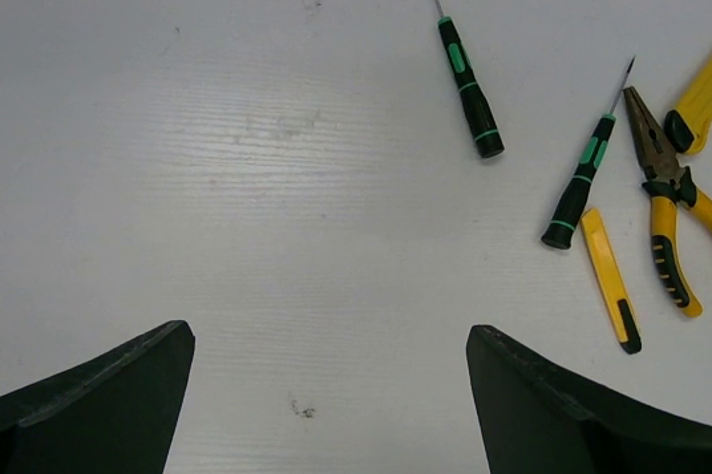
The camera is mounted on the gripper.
Query: Turned a quarter turn clockwise, would the screwdriver at x=478, y=114 sit above the pliers at x=670, y=186 in the picture? Return JSON.
Result: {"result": "yes"}
Query: If the camera image were flipped horizontally, on which side of the pliers at x=670, y=186 would the screwdriver at x=478, y=114 appear, left or right? Return JSON.
Result: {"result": "right"}
Query: Which side should I shove the small yellow knife at x=688, y=121 from, left or right, so it slides out of the frame across the closer side edge? Return JSON.
Result: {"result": "left"}
Query: Taking x to grow rightward, would the offset dx = x_object - x_centre for the small yellow knife at x=688, y=121 be positive or negative? Return JSON.
Result: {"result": "positive"}
